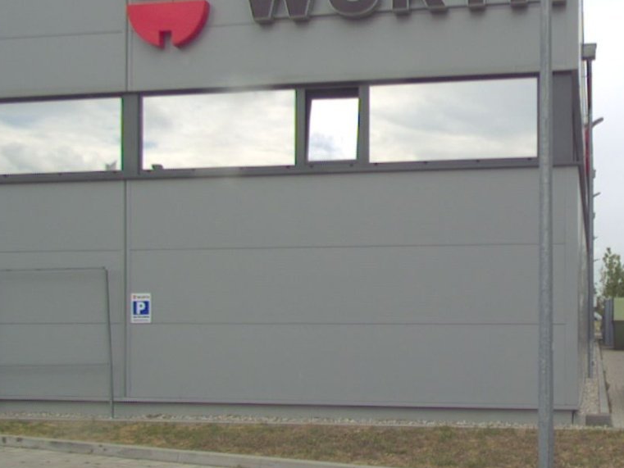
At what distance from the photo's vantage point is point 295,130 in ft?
37.4

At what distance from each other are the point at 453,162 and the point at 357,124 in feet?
4.58

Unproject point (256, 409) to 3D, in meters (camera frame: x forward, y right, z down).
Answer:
(11.21, -0.72, 2.31)

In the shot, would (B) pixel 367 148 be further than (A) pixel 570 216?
Yes

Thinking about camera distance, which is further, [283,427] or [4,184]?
[4,184]

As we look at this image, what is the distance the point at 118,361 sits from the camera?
1184 centimetres

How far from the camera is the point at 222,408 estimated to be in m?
11.4

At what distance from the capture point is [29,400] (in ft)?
40.1

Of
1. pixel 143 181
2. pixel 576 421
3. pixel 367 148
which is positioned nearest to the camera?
pixel 576 421

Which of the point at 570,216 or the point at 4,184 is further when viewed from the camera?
the point at 4,184

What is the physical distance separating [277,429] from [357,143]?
12.6 ft

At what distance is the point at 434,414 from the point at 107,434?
394 centimetres

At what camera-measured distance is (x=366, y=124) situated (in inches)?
438

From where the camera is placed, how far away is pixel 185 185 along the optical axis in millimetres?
11747

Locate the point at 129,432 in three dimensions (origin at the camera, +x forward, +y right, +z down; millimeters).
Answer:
(9885, -2063, 2262)

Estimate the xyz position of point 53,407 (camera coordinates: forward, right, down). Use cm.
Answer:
(1222, -358, 241)

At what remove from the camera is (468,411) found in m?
10.3

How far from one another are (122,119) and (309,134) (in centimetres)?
267

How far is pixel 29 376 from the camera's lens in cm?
1226

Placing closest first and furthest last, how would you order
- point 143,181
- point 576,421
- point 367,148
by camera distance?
point 576,421, point 367,148, point 143,181

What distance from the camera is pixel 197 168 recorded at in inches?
466

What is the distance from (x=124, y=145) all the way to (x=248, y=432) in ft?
15.3

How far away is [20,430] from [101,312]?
7.28 feet
